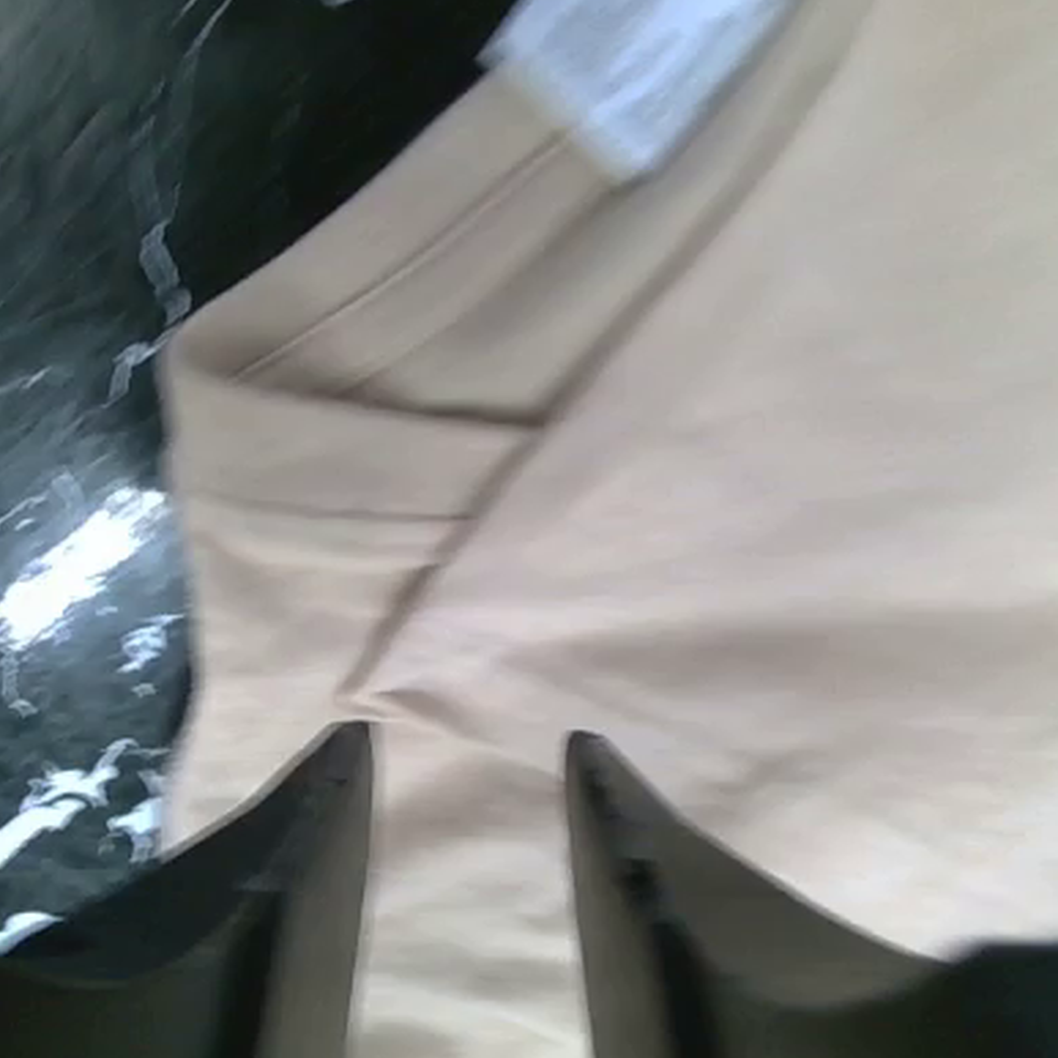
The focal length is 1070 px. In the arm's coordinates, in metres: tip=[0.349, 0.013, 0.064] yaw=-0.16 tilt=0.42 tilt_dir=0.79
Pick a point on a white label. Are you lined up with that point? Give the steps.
White label: pixel (627, 39)
Where the gripper would land: (400, 585)
Offset right in the picture ≈ 0.035 m
Offset up in the picture ≈ 0.088 m
Picture right, in the arm's axes = (cos(yaw), sin(yaw)) = (cos(-0.16), sin(-0.16)) = (0.987, -0.159)
Picture up, in the arm's axes = (-sin(yaw), cos(yaw)) = (0.159, 0.987)
Move = offset right × picture right + offset up × picture up = 0.035 × (0.987, -0.159) + 0.088 × (0.159, 0.987) = (0.049, 0.081) m
Goal = tip + move = (0.349, 0.013) + (0.049, 0.081) = (0.398, 0.094) m
Length of the move = √(0.049² + 0.081²) = 0.095 m
Lined up (within 0.02 m)? 0.095 ≥ 0.02, so no
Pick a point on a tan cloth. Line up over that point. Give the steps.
Tan cloth: pixel (876, 463)
Where the gripper would land: (400, 585)
Offset right in the picture ≈ 0.093 m
Offset up in the picture ≈ 0.016 m
Picture right, in the arm's axes = (cos(yaw), sin(yaw)) = (cos(-0.16), sin(-0.16)) = (0.987, -0.159)
Picture up, in the arm's axes = (-sin(yaw), cos(yaw)) = (0.159, 0.987)
Move = offset right × picture right + offset up × picture up = 0.093 × (0.987, -0.159) + 0.016 × (0.159, 0.987) = (0.094, 0.001) m
Goal = tip + move = (0.349, 0.013) + (0.094, 0.001) = (0.443, 0.014) m
Length of the move = √(0.094² + 0.001²) = 0.094 m
Lined up before moving (within 0.02 m)? 0.094 ≥ 0.02, so no
